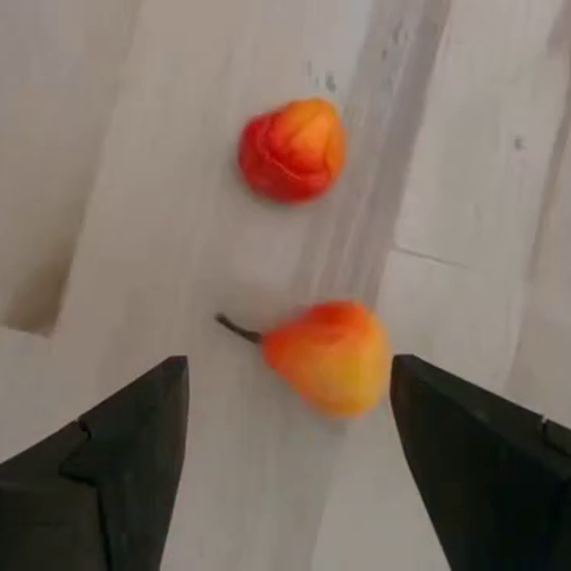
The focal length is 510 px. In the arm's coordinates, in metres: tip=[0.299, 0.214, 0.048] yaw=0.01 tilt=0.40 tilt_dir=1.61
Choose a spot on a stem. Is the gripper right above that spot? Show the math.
Stem: pixel (252, 335)
Going straight down, the gripper lands at: (278, 361)
Error right in the image ≈ -0.007 m
Error up in the image ≈ 0.006 m
Image right, in the arm's axes = (cos(yaw), sin(yaw)) = (cos(0.01), sin(0.01)) = (1.000, 0.010)
Image up, in the arm's axes = (-sin(yaw), cos(yaw)) = (-0.010, 1.000)
Move = error right × image right + error up × image up = -0.007 × (1.000, 0.010) + 0.006 × (-0.010, 1.000) = (-0.007, 0.006) m
Goal = tip + move = (0.299, 0.214) + (-0.007, 0.006) = (0.292, 0.220) m
Distance to move = √((-0.007)² + 0.006²) = 0.009 m
Lined up (within 0.02 m)? 0.009 < 0.02, so yes
